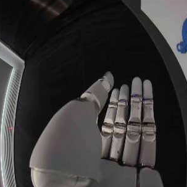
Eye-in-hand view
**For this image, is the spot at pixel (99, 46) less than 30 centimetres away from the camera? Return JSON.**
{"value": false}

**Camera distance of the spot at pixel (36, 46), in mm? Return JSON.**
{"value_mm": 1165}

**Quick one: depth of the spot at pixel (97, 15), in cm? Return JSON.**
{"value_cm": 81.8}

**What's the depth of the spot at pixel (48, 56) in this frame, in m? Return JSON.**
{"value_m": 0.971}

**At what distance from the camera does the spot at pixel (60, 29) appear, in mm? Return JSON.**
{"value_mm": 1036}

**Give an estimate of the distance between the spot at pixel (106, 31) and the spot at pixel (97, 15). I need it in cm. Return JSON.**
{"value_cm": 27.9}

